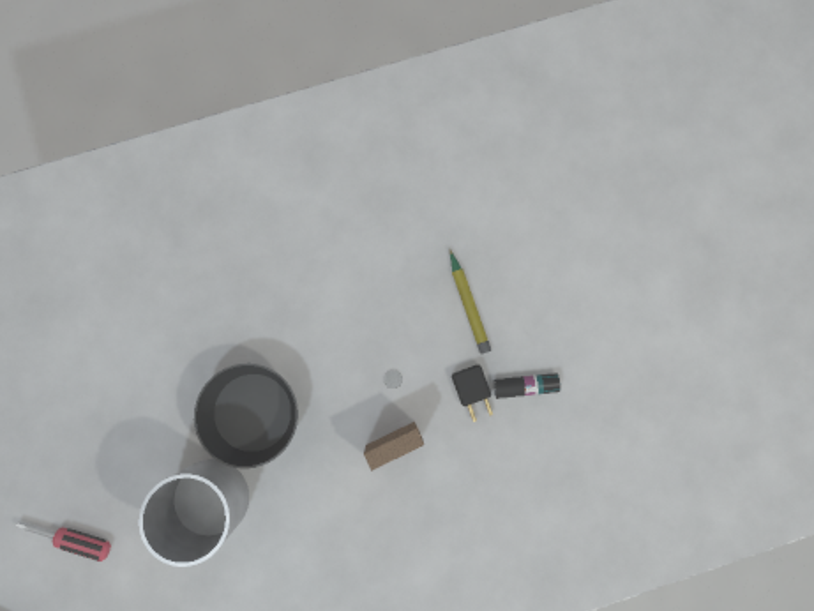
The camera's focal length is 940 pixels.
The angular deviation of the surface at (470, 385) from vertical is 90°.
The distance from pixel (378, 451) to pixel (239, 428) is 17.1 centimetres.
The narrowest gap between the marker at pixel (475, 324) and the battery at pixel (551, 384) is 3.0 centimetres.
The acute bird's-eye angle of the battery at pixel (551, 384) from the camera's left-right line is 6°.
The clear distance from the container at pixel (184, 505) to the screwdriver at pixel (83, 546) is 6.9 centimetres.
